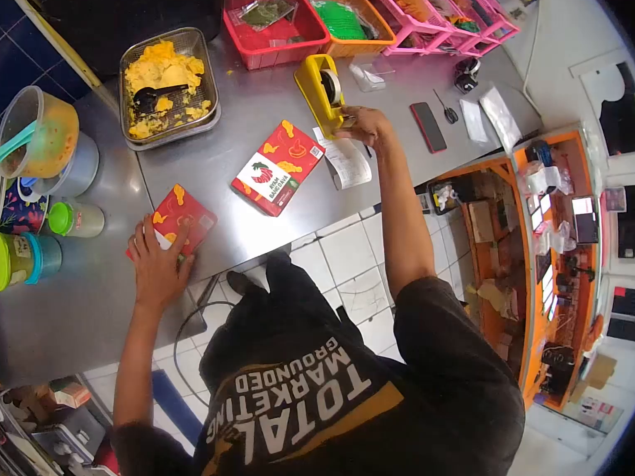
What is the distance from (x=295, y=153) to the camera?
0.483 metres

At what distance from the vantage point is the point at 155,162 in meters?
0.475

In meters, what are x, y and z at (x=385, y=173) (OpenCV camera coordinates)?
(0.119, -0.110, 0.420)

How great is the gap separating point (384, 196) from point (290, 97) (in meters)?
0.380

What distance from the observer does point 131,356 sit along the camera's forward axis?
0.305 metres

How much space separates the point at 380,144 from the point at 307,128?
250mm

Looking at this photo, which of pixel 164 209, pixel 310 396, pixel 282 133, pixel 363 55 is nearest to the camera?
pixel 310 396

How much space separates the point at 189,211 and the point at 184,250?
0.074 m

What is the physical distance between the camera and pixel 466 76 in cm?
66.2

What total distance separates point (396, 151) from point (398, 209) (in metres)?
0.105

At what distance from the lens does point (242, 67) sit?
1.729 feet

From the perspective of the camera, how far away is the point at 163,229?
41.5 cm

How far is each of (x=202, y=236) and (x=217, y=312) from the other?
1.062 m

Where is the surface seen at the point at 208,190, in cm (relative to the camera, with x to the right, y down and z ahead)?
(-23.9, -10.5, 52.1)

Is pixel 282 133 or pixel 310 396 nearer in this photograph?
pixel 310 396

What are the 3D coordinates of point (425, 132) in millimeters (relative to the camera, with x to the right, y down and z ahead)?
(319, -297, 648)

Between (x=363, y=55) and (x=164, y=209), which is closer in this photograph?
(x=164, y=209)

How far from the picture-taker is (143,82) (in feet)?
1.305

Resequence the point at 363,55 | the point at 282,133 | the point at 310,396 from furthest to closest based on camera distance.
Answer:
the point at 363,55 > the point at 282,133 > the point at 310,396

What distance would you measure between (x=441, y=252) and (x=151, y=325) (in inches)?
72.21

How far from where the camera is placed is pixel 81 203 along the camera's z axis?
0.393 meters

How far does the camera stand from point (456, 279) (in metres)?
1.684
